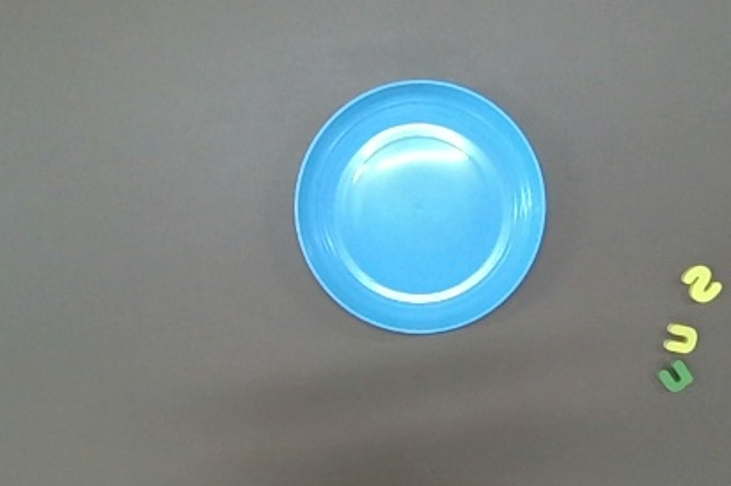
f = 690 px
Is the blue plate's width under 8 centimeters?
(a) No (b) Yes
(a)
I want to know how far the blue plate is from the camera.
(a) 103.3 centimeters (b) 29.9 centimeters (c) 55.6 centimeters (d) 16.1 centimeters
(c)
